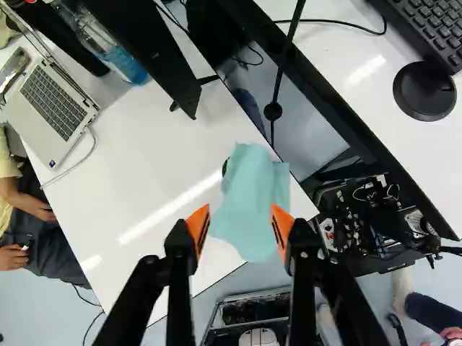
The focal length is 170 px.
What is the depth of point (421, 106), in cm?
23.3
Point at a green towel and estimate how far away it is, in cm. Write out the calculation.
Position in the image: (255, 183)
Opposite edges: (239, 252), (268, 152)
Size in the image = sqrt((268 - 239)^2 + (252 - 152)^2) = 104 px
Physical size: about 23.8 cm
Depth = focal length * physical size / size in the image = 170 * 23.8 / 104 = 38.9 cm
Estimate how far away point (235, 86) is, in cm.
124.9
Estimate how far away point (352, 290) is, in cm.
9.7
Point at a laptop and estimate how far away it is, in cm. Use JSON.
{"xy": [48, 109], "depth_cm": 48.7}
